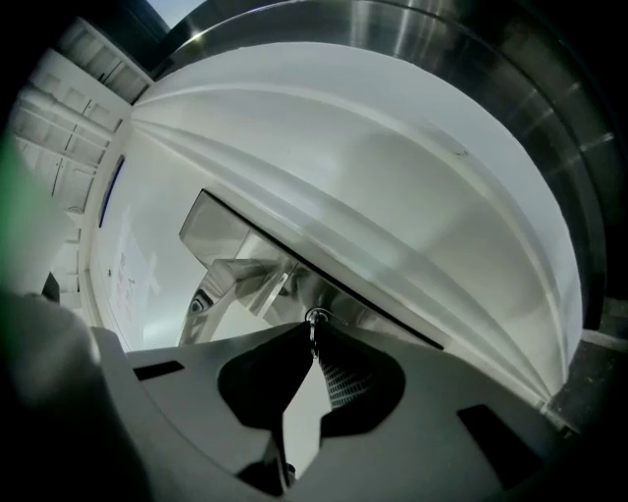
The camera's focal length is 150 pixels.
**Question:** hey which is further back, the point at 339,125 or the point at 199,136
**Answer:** the point at 199,136

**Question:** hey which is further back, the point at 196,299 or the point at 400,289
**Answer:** the point at 400,289

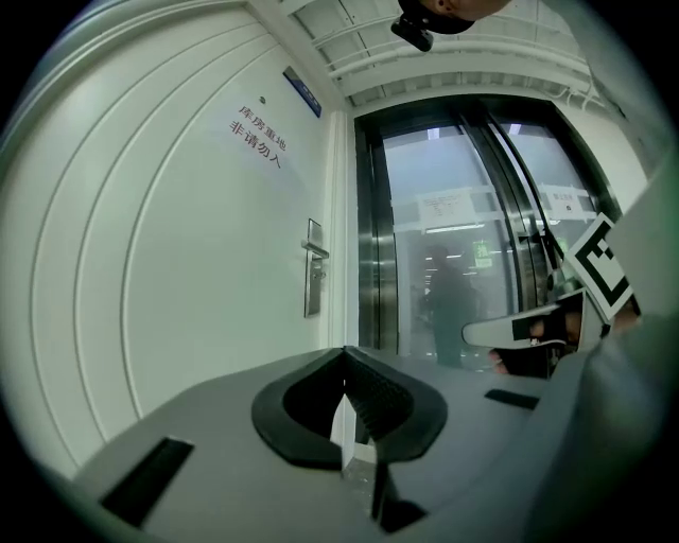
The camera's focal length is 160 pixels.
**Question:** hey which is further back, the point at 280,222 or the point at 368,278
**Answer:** the point at 368,278

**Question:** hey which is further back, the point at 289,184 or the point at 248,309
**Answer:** the point at 289,184

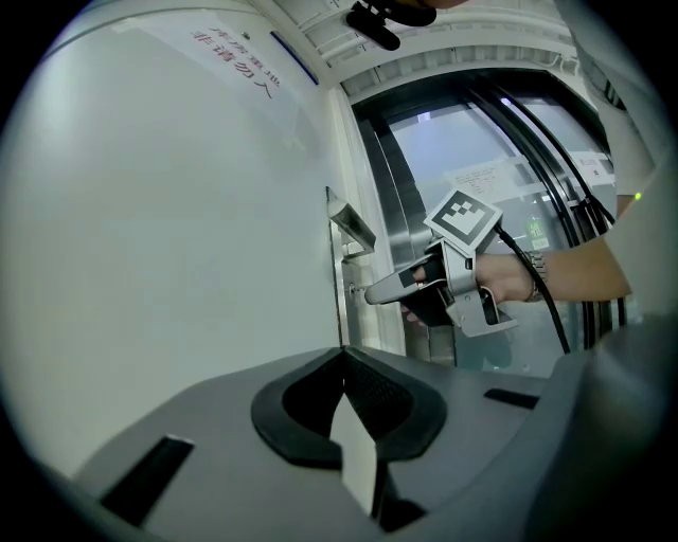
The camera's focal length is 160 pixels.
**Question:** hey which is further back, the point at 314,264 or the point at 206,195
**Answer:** the point at 314,264

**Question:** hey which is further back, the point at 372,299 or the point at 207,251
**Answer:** the point at 372,299

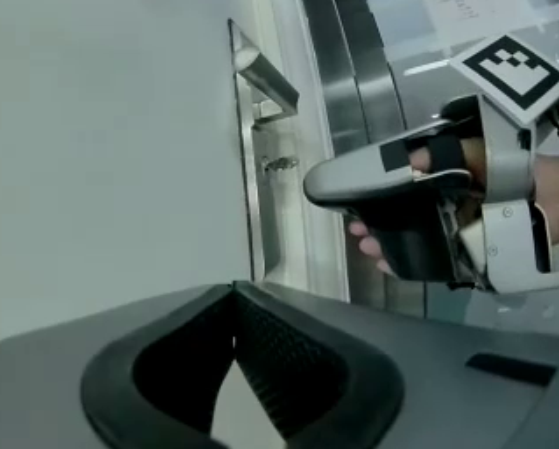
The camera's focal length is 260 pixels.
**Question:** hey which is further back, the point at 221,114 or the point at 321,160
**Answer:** the point at 321,160

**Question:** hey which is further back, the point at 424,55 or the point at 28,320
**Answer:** the point at 424,55

